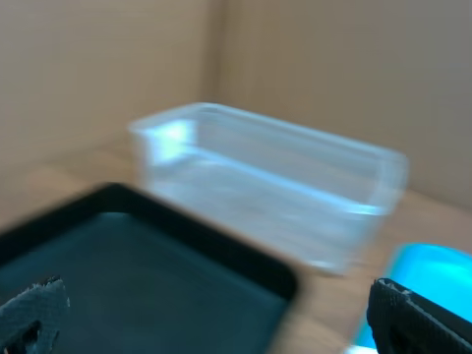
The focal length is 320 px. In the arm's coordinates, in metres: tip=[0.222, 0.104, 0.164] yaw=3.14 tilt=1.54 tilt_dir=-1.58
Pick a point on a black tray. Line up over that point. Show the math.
Black tray: at (176, 290)
Spot straight below the gripper: below the picture
Offset right in the picture ~ -0.015 m
Offset up in the picture ~ 0.159 m
Picture right, in the arm's axes = (cos(yaw), sin(yaw)) = (cos(3.14), sin(3.14)) = (-1.000, 0.002)
Picture up, in the arm's axes = (-sin(yaw), cos(yaw)) = (-0.002, -1.000)
Move = offset right * picture right + offset up * picture up = -0.015 * (-1.000, 0.002) + 0.159 * (-0.002, -1.000) = (0.015, -0.159) m
New position = tip + move = (0.222, 0.104) + (0.015, -0.159) = (0.237, -0.055) m
Distance to move = sqrt(0.015**2 + (-0.159)**2) = 0.160 m
Lined up before the move (within 0.02 m)? 0.160 >= 0.02, so no
